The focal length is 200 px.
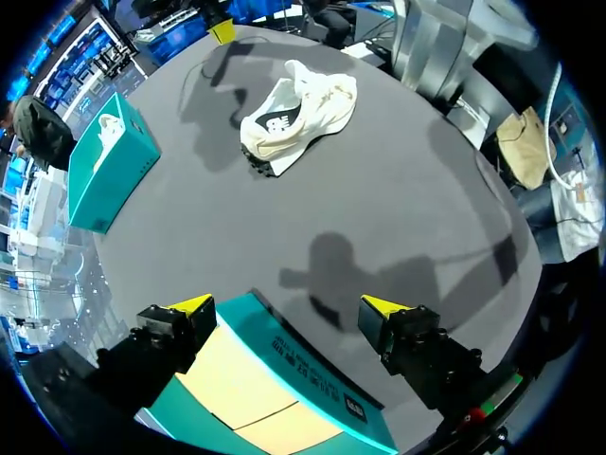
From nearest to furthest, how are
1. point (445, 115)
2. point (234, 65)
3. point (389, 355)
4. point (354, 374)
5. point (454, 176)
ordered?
point (389, 355), point (354, 374), point (454, 176), point (234, 65), point (445, 115)

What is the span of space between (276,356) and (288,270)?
15.0cm

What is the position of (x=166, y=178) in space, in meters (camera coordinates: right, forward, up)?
(-0.308, 0.391, 0.114)

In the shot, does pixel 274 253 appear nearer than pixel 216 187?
Yes

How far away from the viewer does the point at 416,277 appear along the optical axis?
0.992 feet

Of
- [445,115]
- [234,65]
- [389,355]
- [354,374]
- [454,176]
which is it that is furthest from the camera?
[445,115]

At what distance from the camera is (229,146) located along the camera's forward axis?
0.387 m

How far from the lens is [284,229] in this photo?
0.342 metres

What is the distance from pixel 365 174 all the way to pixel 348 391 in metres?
0.394

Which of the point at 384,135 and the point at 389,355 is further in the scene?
the point at 384,135

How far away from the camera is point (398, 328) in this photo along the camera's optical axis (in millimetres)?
66

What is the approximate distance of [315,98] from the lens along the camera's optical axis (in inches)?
10.80

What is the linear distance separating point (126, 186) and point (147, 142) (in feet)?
0.406

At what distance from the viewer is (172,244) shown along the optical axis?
358mm

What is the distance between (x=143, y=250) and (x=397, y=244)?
532mm

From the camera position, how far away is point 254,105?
40.6cm

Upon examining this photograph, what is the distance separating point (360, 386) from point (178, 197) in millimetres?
528

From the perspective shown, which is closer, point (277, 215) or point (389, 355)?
point (389, 355)

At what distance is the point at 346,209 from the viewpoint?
338mm

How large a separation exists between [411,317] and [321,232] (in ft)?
0.877

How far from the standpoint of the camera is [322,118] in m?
0.308

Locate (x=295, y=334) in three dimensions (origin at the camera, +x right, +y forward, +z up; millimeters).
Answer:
(-2, 305, -180)

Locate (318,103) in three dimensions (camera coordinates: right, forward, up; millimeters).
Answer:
(36, 284, 202)
